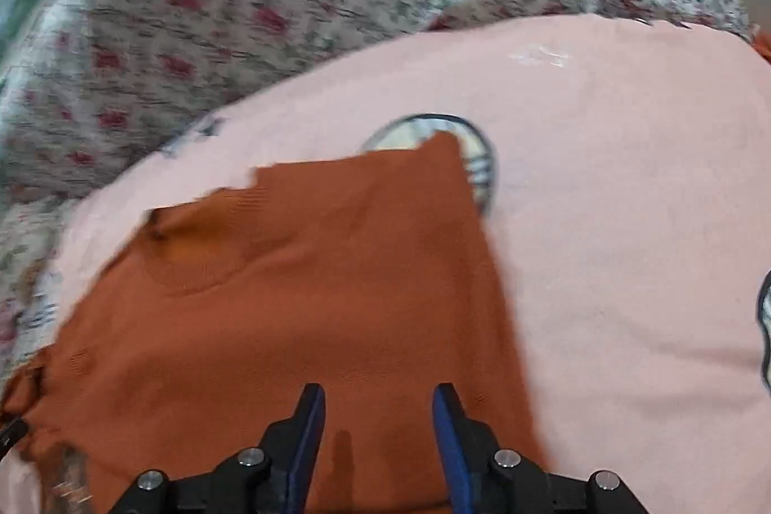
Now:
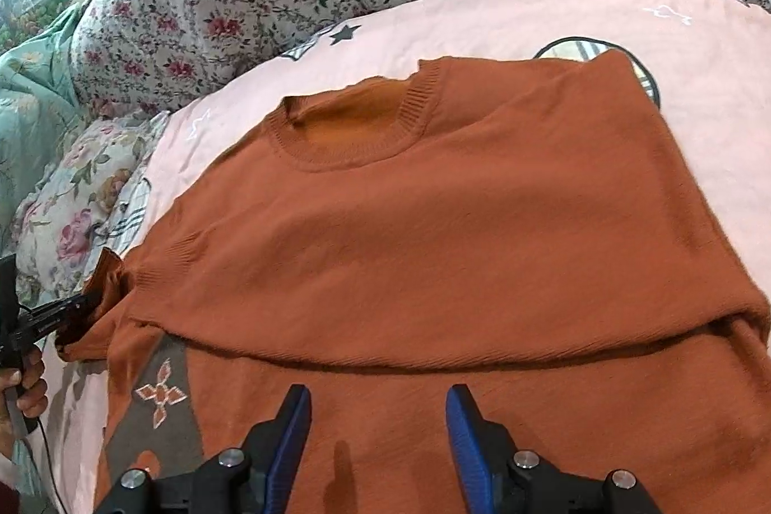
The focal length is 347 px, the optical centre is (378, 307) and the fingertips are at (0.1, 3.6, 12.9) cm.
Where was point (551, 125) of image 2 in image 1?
[359, 241]
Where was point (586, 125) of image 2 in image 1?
[392, 239]
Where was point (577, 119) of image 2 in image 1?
[384, 232]
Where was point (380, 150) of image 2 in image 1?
[216, 274]
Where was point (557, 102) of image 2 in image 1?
[367, 212]
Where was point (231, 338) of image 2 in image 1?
[110, 457]
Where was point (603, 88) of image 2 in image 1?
[413, 190]
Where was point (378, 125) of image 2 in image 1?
[216, 245]
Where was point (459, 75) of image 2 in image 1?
[282, 187]
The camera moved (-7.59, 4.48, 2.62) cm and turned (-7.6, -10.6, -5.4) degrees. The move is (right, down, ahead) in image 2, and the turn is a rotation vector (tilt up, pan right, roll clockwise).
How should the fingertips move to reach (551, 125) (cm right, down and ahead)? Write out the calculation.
Same point in image 1: (359, 241)
Lens distortion: too large to triangulate
Depth ≈ 16.2 cm
Right of the camera ≈ 10.0 cm
Down from the camera ≈ -10.5 cm
From the fingertips = (right, down, depth) - fingertips = (10.0, -10.5, 16.2) - (0.1, 3.6, 12.9) = (9.9, -14.1, 3.3) cm
Between the fingers? no
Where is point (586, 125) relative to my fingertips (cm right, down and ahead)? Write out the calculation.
Same point in image 1: (392, 239)
Lens distortion: too large to triangulate
Depth ≈ 15.0 cm
Right of the camera ≈ 11.8 cm
Down from the camera ≈ -10.3 cm
From the fingertips = (right, down, depth) - fingertips = (11.8, -10.3, 15.0) - (0.1, 3.6, 12.9) = (11.7, -13.9, 2.1) cm
Between the fingers? no
